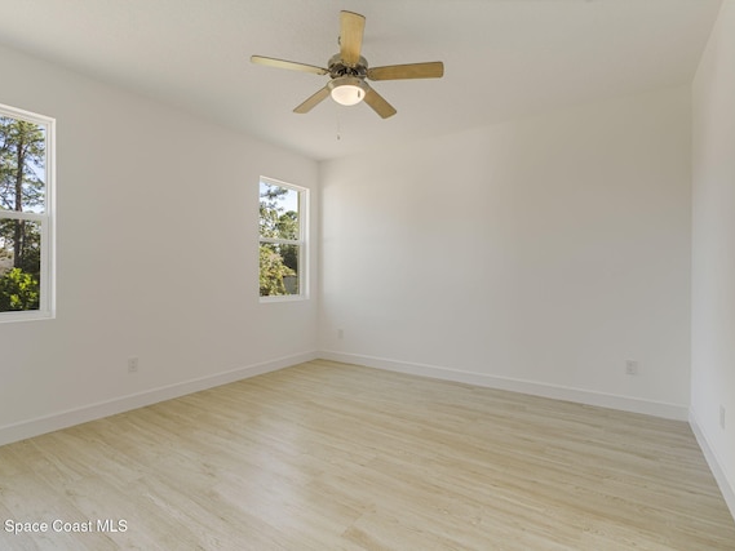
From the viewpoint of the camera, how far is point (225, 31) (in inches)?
92.5

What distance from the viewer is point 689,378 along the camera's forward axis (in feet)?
9.75

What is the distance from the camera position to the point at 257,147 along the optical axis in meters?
4.27

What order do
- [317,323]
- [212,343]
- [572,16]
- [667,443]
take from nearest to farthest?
[572,16]
[667,443]
[212,343]
[317,323]

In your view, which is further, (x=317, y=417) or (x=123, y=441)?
(x=317, y=417)

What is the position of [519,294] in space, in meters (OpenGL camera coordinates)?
(1.53, -0.20, -3.68)

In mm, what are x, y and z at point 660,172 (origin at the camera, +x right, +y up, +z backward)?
(2435, 858, -3058)

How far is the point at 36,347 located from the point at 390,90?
3.33m

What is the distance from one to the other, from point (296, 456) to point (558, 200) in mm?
3160

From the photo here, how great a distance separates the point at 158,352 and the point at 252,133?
8.21 feet

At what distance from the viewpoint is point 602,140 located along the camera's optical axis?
329 centimetres

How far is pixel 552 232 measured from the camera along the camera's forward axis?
11.6ft

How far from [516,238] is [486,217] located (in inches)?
15.0

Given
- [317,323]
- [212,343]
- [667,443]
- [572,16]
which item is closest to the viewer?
[572,16]

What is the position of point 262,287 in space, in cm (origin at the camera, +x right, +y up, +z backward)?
(-128, -14, -448)

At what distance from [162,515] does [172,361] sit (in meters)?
1.92

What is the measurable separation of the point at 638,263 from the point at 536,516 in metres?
2.39

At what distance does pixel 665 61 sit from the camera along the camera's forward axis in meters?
2.64

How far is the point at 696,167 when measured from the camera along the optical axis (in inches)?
110

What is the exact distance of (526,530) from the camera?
168cm

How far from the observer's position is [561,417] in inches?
120

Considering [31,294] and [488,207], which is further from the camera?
[488,207]

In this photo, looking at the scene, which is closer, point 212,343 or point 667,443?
point 667,443
